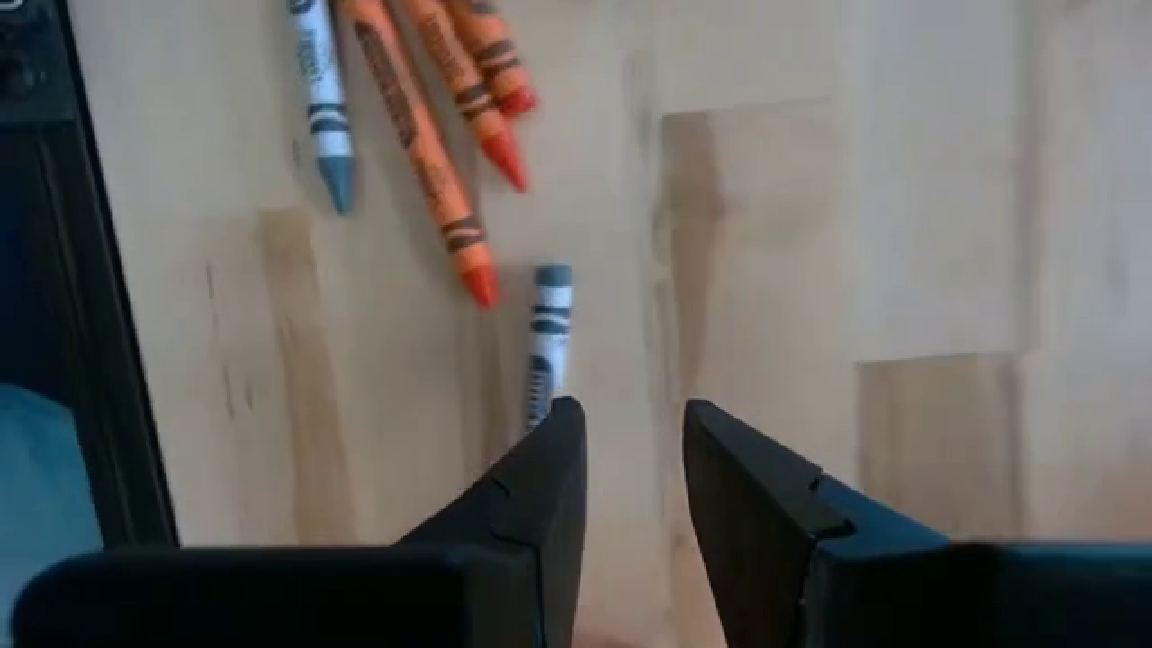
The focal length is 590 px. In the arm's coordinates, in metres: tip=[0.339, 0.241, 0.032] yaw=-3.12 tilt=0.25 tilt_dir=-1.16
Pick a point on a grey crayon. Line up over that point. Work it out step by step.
Grey crayon: pixel (546, 342)
Where the gripper would land: (644, 379)
Offset right in the picture ≈ -0.025 m
Offset up in the picture ≈ 0.010 m
Picture right, in the arm's axes = (cos(yaw), sin(yaw)) = (cos(-3.12), sin(-3.12)) = (-1.000, -0.022)
Picture up, in the arm's axes = (-sin(yaw), cos(yaw)) = (0.022, -1.000)
Move = offset right × picture right + offset up × picture up = -0.025 × (-1.000, -0.022) + 0.010 × (0.022, -1.000) = (0.025, -0.009) m
Target = tip + move = (0.339, 0.241) + (0.025, -0.009) = (0.364, 0.232) m
Length of the move = √(0.025² + (-0.009)²) = 0.027 m
Lined up already (within 0.02 m)? 0.027 ≥ 0.02, so no
